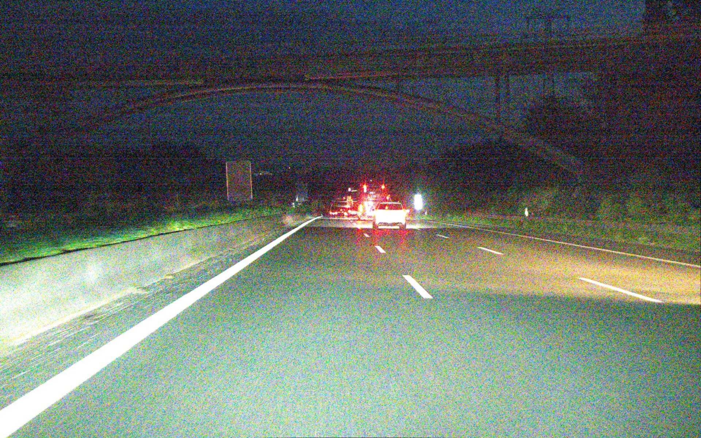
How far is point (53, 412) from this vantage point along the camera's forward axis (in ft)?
29.3

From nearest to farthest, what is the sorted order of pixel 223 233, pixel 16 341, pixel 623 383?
pixel 623 383 → pixel 16 341 → pixel 223 233

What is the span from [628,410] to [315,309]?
8410mm

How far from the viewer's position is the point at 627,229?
2160 inches

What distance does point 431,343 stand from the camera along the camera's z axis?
13.3 meters

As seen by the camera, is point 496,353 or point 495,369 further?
point 496,353

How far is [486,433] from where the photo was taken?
26.9 feet

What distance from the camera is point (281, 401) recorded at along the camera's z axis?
9600mm

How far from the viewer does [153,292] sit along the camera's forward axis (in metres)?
20.0

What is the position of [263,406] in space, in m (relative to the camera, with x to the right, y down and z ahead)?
(-0.62, 1.40, 9.19)

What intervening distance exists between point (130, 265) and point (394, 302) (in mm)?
4449

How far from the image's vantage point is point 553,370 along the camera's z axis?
37.1ft

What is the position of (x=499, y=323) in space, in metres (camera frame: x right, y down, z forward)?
(1.89, 1.35, 15.60)

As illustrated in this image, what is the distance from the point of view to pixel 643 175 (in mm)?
62653

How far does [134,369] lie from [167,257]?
1305cm

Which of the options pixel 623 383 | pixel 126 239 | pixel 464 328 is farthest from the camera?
pixel 126 239

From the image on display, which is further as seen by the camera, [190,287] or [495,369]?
[190,287]

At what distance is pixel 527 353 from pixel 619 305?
20.8ft

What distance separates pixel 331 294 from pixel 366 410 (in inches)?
429

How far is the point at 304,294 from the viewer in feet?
64.8

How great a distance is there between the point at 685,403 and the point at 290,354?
4.14m

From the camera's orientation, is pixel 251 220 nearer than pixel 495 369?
No

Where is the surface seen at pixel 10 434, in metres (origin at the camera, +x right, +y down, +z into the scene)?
(-2.18, 1.42, 8.09)
